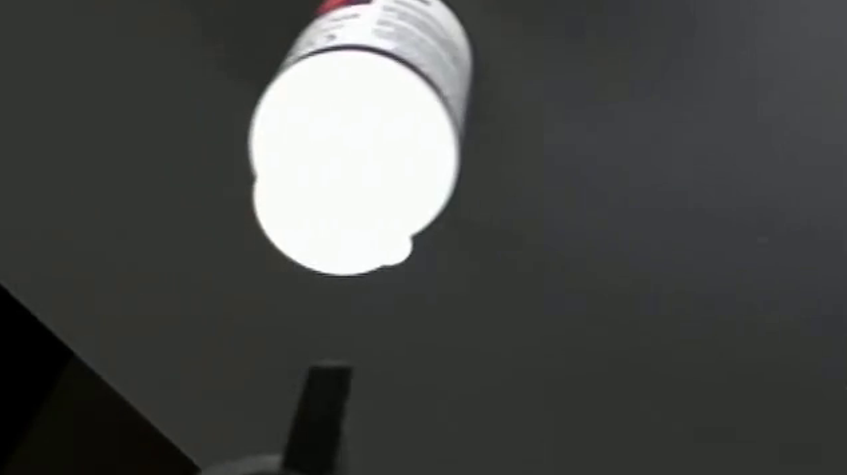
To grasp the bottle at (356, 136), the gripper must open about 6cm.
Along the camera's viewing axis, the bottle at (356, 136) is 25cm out.
